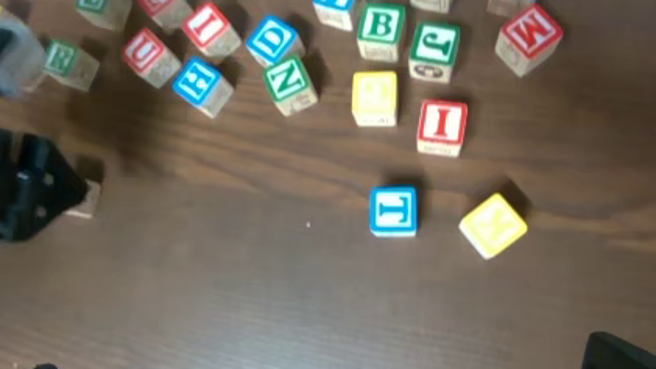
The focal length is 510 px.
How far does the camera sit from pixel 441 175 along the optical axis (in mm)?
368

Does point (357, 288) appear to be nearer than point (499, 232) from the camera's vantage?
No

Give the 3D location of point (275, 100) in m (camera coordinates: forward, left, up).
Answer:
(0.371, 0.039, 0.061)

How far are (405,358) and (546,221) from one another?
0.134m

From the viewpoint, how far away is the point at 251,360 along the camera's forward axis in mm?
366

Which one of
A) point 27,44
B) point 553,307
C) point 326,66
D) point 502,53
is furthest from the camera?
point 326,66

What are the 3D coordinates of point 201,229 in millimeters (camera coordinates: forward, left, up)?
(394, 100, -36)

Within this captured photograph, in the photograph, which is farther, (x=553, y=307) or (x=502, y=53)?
(x=502, y=53)

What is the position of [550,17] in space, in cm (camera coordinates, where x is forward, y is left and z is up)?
(34.5, -14.8, 11.0)

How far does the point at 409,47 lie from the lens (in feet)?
1.287

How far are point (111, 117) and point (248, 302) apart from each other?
0.201 m

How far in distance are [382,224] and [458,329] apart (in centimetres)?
9.0

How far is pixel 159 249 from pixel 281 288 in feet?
0.346

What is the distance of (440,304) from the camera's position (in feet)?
1.151

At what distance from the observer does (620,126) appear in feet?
1.158

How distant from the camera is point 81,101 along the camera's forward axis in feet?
1.435

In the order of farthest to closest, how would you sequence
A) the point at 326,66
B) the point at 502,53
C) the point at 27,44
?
the point at 326,66, the point at 502,53, the point at 27,44

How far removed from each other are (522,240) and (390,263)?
91 mm

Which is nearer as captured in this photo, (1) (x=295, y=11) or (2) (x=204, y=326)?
(2) (x=204, y=326)

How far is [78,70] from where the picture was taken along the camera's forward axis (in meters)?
0.421

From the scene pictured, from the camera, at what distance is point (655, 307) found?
0.327 metres

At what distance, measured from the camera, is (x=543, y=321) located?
0.337 metres

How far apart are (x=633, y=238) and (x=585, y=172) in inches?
2.09
